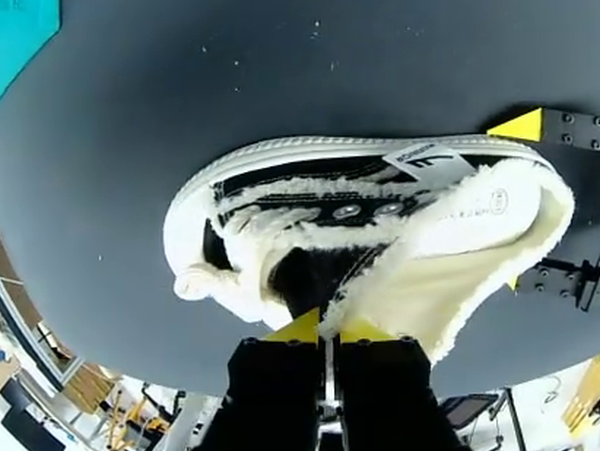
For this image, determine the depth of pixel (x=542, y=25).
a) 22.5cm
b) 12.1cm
b
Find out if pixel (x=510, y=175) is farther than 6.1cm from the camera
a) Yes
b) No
a
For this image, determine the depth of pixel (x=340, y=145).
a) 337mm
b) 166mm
b
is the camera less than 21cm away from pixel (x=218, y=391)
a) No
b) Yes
a
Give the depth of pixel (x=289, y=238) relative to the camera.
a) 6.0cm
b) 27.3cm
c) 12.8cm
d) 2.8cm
c
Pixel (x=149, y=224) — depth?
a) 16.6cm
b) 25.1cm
b
